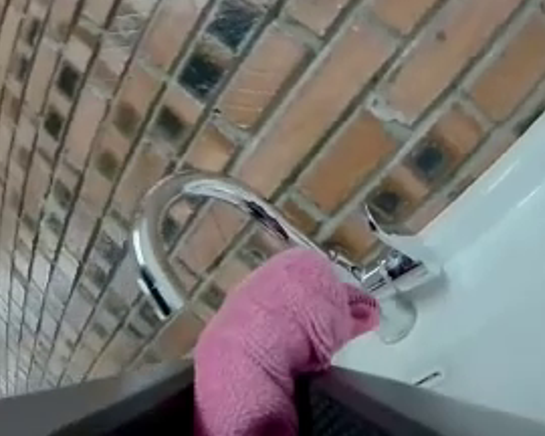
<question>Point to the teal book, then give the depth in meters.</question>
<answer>I can't spot any teal book.</answer>
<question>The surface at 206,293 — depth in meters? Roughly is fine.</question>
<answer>about 0.43 m</answer>
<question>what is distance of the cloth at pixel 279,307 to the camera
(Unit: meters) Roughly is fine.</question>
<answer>about 0.09 m</answer>
